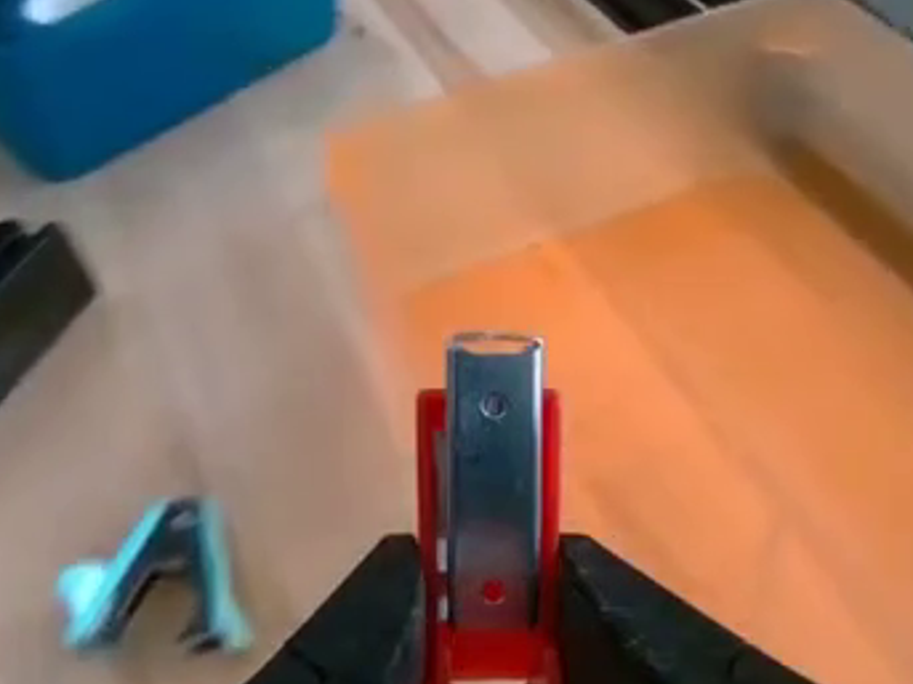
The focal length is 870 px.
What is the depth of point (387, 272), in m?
0.312
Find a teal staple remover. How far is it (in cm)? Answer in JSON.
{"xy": [171, 549], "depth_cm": 24.3}
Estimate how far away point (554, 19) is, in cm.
42.5
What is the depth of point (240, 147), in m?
0.383
